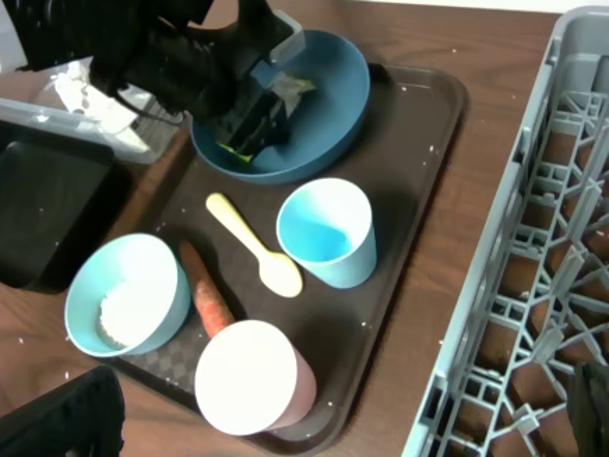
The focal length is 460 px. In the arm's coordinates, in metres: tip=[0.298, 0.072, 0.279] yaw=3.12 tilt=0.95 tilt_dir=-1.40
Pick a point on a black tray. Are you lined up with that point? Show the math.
Black tray: at (330, 320)
Where the gripper would land if lowered vertically: (426, 455)
Error right in the image ~ -0.083 m
Error up in the image ~ 0.113 m
Image right, in the arm's axes = (cos(yaw), sin(yaw)) = (cos(3.12), sin(3.12)) = (-1.000, 0.022)
Image up, in the arm's axes = (-sin(yaw), cos(yaw)) = (-0.022, -1.000)
Move = error right * image right + error up * image up = -0.083 * (-1.000, 0.022) + 0.113 * (-0.022, -1.000) = (0.081, -0.115) m
Goal = tip + move = (0.298, 0.072) + (0.081, -0.115) = (0.379, -0.043) m
Length of the move = sqrt(0.081**2 + (-0.115)**2) = 0.141 m
Lined up (within 0.02 m)? 0.141 >= 0.02, so no
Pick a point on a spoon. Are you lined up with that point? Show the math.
Spoon: at (280, 274)
Where the gripper would land if lowered vertically: (426, 455)
Error right in the image ~ -0.130 m
Error up in the image ~ 0.159 m
Image right, in the arm's axes = (cos(yaw), sin(yaw)) = (cos(3.12), sin(3.12)) = (-1.000, 0.022)
Image up, in the arm's axes = (-sin(yaw), cos(yaw)) = (-0.022, -1.000)
Move = error right * image right + error up * image up = -0.130 * (-1.000, 0.022) + 0.159 * (-0.022, -1.000) = (0.127, -0.162) m
Goal = tip + move = (0.298, 0.072) + (0.127, -0.162) = (0.425, -0.090) m
Length of the move = sqrt(0.127**2 + (-0.162)**2) = 0.206 m
Lined up (within 0.02 m)? 0.206 >= 0.02, so no
